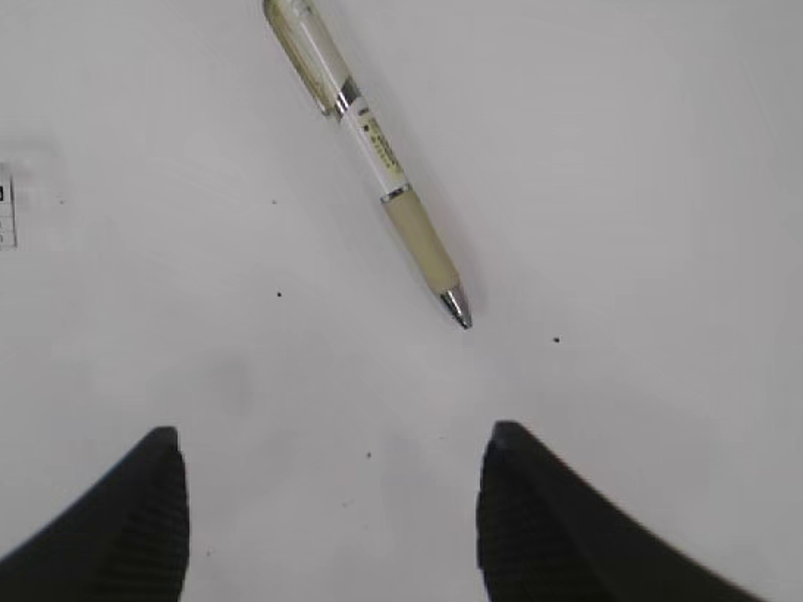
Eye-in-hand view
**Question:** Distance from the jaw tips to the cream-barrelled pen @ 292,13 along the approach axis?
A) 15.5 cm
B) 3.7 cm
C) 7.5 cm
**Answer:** A

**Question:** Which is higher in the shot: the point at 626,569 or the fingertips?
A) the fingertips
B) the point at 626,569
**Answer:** A

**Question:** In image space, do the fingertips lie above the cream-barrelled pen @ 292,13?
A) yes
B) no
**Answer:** B

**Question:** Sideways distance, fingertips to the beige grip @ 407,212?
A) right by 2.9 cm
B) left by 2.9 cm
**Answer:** A

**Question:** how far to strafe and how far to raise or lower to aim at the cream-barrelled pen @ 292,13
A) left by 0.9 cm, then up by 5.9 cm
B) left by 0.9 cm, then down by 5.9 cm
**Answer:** A

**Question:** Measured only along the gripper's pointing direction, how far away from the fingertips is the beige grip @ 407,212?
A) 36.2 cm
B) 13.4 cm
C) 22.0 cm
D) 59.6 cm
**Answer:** B

